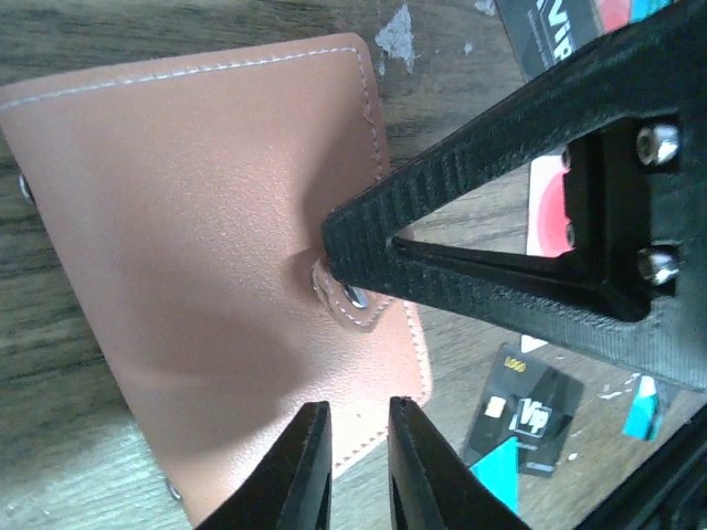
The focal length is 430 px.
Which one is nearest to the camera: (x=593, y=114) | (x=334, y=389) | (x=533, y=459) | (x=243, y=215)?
(x=593, y=114)

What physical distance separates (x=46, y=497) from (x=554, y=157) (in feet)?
0.663

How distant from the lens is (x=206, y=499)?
0.328 ft

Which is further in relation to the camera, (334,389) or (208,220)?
(334,389)

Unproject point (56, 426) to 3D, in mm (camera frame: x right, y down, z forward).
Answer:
(-66, 35, 94)

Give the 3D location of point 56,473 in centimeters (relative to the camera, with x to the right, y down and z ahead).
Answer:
(-6.7, 4.6, 9.5)

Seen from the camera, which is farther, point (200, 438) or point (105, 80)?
point (200, 438)

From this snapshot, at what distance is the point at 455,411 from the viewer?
0.174 meters

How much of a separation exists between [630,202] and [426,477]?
0.061 metres

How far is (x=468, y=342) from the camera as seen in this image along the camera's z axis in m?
0.171

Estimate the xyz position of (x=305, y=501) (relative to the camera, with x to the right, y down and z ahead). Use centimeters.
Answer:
(-0.8, 3.4, 6.3)

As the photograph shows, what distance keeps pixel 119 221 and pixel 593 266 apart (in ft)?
0.333

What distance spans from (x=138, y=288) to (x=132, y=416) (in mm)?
39

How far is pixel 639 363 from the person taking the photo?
0.080 metres

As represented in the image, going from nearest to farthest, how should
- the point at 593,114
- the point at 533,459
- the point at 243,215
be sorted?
the point at 593,114, the point at 243,215, the point at 533,459

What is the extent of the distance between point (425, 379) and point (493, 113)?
8.0 centimetres

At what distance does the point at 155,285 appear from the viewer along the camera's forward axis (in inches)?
3.33

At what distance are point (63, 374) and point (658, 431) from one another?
1.240ft

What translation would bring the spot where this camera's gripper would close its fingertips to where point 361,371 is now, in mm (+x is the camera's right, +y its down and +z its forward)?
(0, -7, 20)

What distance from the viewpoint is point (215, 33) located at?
0.100m

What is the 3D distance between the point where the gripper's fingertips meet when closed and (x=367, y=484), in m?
0.070

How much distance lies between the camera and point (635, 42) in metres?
0.063

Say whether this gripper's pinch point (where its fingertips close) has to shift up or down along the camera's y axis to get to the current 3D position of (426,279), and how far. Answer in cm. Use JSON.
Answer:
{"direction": "up", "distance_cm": 3.2}

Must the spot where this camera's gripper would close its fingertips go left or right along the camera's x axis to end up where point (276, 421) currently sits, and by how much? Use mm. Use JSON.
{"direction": "left", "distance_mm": 20}

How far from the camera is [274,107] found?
91mm

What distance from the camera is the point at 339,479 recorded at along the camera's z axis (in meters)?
0.143

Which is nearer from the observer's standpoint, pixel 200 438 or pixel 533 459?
pixel 200 438
